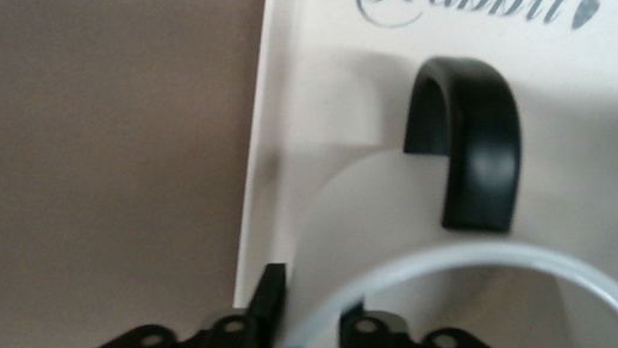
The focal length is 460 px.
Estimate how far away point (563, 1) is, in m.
0.163
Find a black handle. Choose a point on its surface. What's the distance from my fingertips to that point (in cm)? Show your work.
Where the fingertips would meet: pixel (311, 308), depth ≈ 16.4 cm
Black handle: pixel (462, 110), depth ≈ 11.0 cm
Ahead = object depth - fingertip depth = 11.0 - 16.4 = -5.4 cm
Right of the fingertips ≈ 3.9 cm
Down from the fingertips ≈ -6.8 cm
Distance = √(ahead² + right² + down²) = √((-5.4)² + 3.9² + (-6.8)²) = 9.5 cm
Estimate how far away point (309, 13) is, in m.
0.161
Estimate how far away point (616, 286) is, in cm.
14.7
